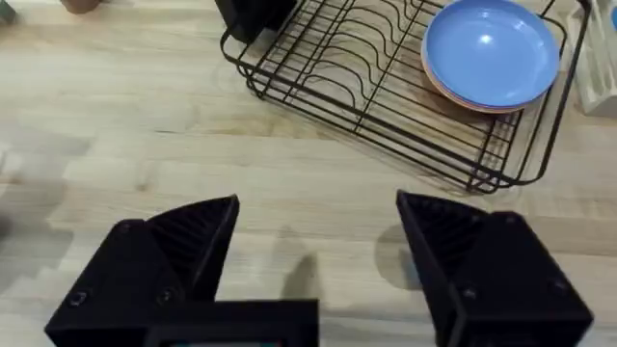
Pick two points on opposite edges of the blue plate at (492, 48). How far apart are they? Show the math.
Physical size ≈ 18.2 cm
Opposite edges: (421, 56), (559, 56)
Size in pixels = 559 - 421 = 138 px
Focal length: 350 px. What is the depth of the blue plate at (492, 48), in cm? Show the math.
Depth = focal length * physical size / size in pixels = 350 * 18.2 / 138 = 46.2 cm
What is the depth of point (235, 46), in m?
0.553
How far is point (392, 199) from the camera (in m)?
0.455
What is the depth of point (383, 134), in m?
0.485
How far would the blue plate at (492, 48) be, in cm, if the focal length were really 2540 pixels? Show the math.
Depth = focal length * physical size / size in pixels = 2540 * 18.2 / 138 = 335.0 cm
